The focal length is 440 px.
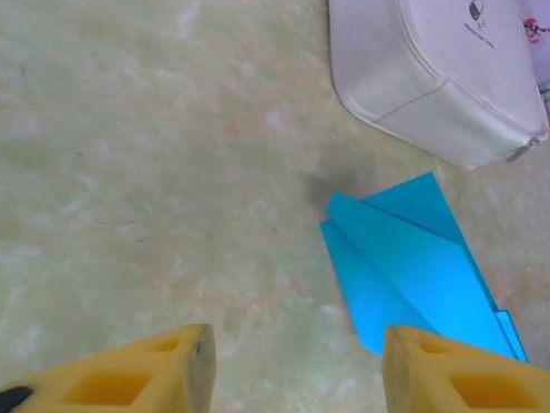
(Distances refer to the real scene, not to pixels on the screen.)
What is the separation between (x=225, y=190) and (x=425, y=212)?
5.44 inches

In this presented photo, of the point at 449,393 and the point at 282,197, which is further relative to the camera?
the point at 282,197

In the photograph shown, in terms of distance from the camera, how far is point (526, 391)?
0.219 feet

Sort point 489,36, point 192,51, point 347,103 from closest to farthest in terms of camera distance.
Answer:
point 192,51 < point 347,103 < point 489,36

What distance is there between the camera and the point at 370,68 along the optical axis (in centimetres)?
36.9

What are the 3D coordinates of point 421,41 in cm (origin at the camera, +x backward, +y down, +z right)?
(-34.0, -13.3, 11.9)

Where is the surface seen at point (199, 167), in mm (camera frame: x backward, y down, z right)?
(-289, -26, -50)

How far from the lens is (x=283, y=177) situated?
33.2 cm

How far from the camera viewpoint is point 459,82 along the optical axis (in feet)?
1.200

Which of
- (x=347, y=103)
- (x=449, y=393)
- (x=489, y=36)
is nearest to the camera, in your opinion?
(x=449, y=393)

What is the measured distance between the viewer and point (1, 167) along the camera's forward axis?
21.9cm

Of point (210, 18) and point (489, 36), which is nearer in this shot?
point (210, 18)

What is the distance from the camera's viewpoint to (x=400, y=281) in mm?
293

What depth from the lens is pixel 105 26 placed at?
0.273m

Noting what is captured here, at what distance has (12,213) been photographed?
217 mm

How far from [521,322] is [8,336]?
1.690 feet

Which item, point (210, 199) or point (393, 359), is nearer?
point (393, 359)

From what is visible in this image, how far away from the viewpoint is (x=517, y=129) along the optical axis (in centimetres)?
42.5

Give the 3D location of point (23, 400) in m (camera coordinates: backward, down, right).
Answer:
(-0.065, 0.027, -0.036)

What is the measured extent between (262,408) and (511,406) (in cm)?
22.6

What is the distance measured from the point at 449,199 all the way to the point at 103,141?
37.0 centimetres

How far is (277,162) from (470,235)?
0.900 ft

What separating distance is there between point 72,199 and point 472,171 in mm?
463
